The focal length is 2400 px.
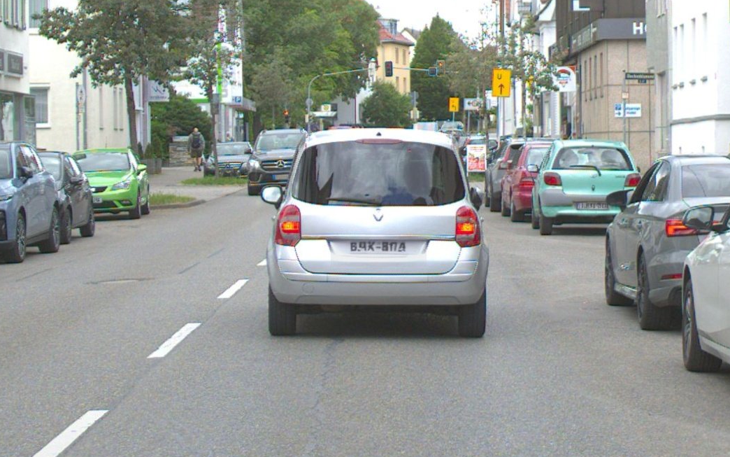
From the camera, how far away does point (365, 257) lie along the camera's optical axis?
56.7 ft

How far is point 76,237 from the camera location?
115ft

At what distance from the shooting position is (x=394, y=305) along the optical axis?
56.5 feet

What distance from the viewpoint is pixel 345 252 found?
17.2 meters

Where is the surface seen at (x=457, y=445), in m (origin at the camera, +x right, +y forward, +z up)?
(0.46, 11.89, -1.06)

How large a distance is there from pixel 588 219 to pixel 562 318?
58.3 feet

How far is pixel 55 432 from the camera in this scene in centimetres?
1275

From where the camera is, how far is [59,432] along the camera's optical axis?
1250 cm

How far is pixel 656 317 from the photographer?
1893cm

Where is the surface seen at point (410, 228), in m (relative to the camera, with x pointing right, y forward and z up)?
(0.33, 17.16, 0.00)

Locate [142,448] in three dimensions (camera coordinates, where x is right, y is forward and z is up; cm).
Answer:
(-108, 1168, -106)

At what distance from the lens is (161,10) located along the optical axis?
55.4m

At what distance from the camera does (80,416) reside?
13265mm

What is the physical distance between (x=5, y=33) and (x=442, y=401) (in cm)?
4225
